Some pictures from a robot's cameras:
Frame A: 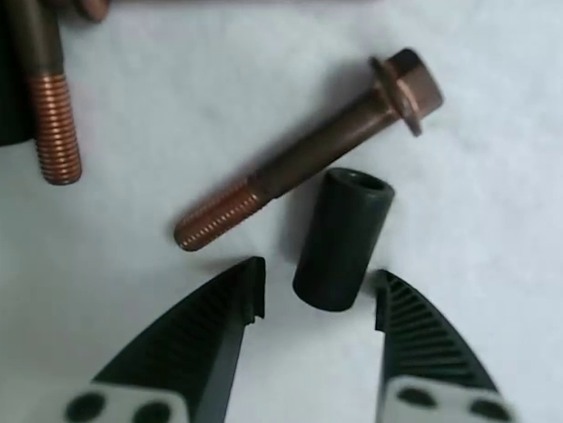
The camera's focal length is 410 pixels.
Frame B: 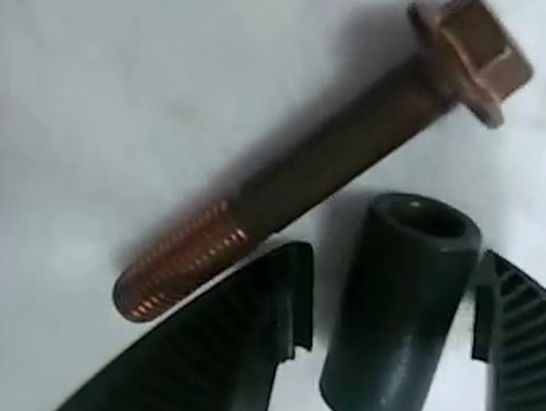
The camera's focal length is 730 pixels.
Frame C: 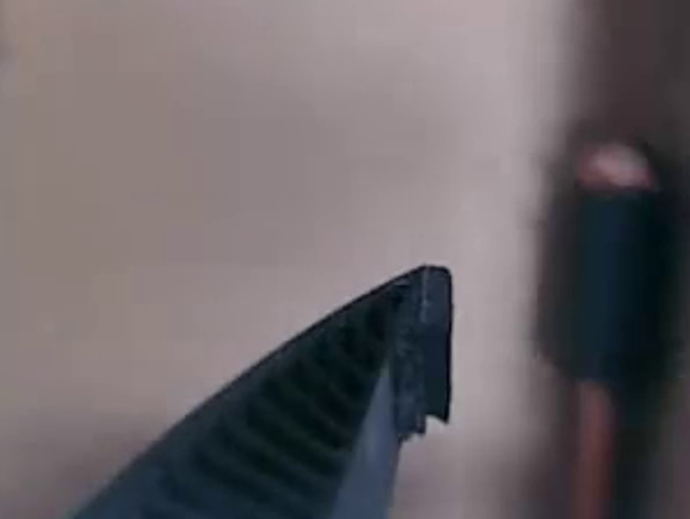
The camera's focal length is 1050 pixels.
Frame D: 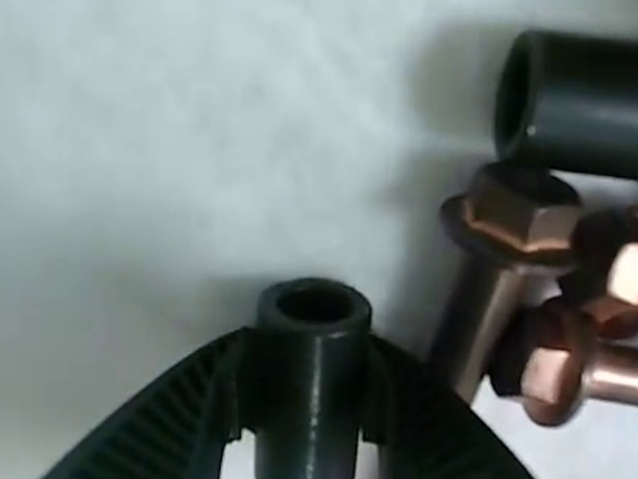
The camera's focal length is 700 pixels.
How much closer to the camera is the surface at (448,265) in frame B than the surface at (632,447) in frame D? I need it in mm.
26mm
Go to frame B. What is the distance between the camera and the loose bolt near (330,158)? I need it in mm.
115mm
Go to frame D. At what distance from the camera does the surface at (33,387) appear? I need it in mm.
151mm
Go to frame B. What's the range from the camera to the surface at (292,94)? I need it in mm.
121mm
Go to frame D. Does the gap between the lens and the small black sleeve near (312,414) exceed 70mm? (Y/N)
Y
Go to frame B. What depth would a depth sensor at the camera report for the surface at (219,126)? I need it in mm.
125mm
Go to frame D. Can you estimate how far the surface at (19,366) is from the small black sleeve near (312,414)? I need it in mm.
69mm
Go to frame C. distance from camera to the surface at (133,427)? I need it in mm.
224mm
